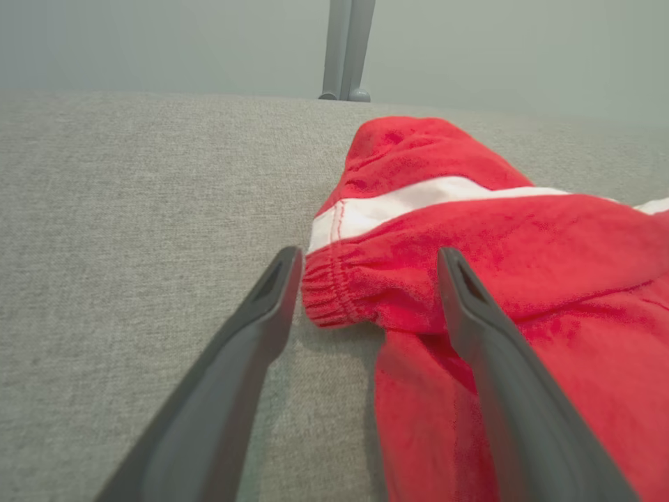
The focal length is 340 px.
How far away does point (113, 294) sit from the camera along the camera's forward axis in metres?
0.130

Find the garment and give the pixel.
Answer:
(539, 278)

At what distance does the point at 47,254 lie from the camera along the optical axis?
137mm

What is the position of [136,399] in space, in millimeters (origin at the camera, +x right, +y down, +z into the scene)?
(-61, 46, 109)

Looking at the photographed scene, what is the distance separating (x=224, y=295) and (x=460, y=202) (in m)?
0.097

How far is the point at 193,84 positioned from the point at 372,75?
267 mm

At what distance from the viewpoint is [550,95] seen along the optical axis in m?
0.628

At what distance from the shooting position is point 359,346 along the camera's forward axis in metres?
0.132

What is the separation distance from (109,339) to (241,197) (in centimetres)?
8.4

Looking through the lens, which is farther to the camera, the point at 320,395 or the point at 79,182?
the point at 79,182

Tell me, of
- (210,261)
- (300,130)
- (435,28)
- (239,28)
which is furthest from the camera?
(435,28)

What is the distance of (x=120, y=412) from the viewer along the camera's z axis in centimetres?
10.6

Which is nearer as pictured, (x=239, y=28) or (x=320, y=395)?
(x=320, y=395)

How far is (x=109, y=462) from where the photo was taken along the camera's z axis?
98 millimetres

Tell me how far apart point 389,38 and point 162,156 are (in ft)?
1.464

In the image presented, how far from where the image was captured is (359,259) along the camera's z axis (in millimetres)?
115

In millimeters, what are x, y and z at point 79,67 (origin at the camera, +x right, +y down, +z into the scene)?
(-325, -234, 437)

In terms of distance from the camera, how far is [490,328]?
0.248 ft
